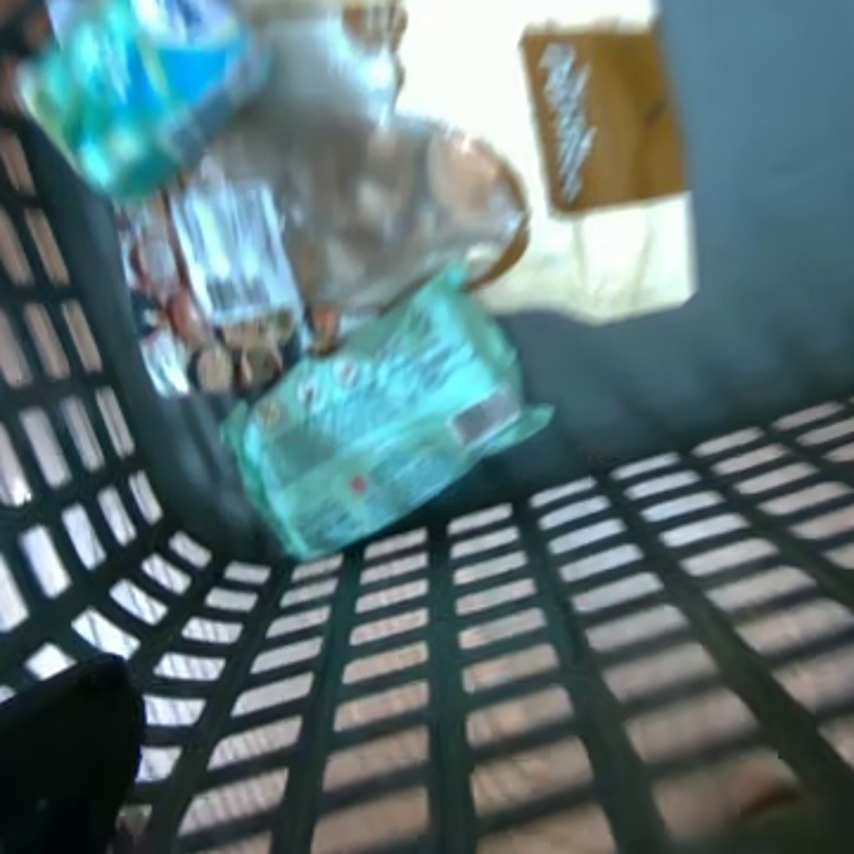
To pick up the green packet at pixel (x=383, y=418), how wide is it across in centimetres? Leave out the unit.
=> 6.9
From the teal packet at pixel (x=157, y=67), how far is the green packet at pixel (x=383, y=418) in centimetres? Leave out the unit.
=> 14.5
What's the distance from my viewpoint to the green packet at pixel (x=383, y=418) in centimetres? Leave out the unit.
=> 30.9
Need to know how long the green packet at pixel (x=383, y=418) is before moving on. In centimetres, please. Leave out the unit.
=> 12.3
